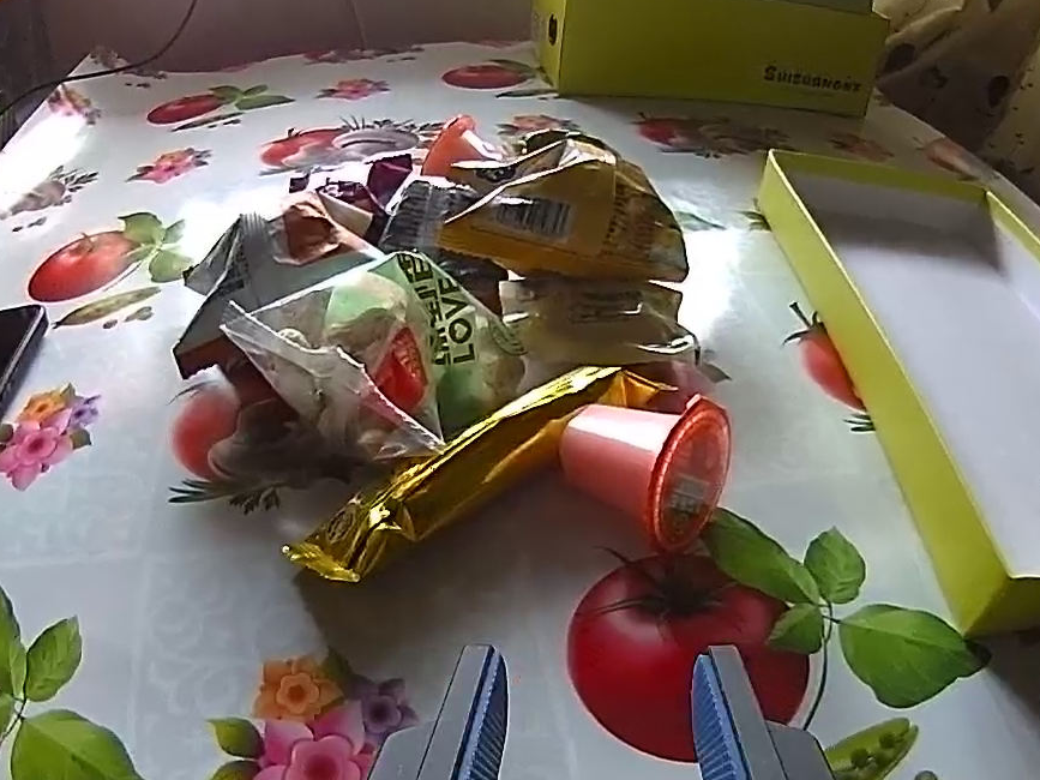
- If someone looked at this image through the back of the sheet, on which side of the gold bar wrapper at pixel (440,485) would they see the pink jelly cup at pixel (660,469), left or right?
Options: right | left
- left
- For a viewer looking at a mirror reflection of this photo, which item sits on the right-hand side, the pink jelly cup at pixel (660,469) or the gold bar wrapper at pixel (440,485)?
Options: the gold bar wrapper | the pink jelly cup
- the gold bar wrapper
